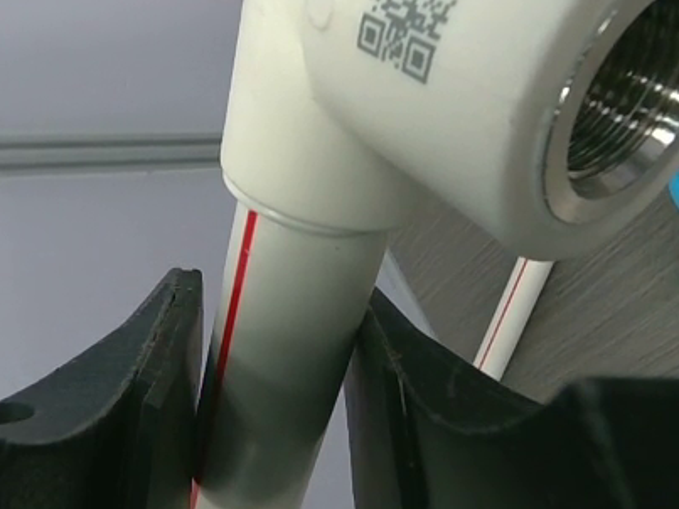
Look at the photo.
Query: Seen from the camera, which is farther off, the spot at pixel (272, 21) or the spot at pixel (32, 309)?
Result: The spot at pixel (32, 309)
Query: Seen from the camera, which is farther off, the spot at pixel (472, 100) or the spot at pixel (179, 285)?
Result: The spot at pixel (179, 285)
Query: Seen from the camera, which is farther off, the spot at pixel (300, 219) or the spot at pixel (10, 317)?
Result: The spot at pixel (10, 317)
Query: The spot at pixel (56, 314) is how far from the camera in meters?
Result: 0.564 meters
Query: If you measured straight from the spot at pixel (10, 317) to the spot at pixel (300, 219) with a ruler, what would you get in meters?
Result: 0.532 meters
